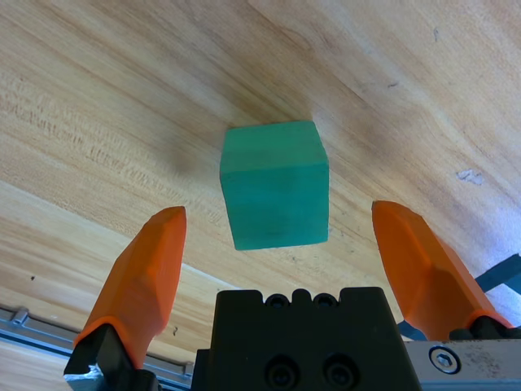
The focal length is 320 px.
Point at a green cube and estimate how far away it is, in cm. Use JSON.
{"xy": [274, 183], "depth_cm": 11.9}
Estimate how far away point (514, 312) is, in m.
0.239
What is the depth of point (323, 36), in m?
0.127
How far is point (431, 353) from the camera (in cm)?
6.8
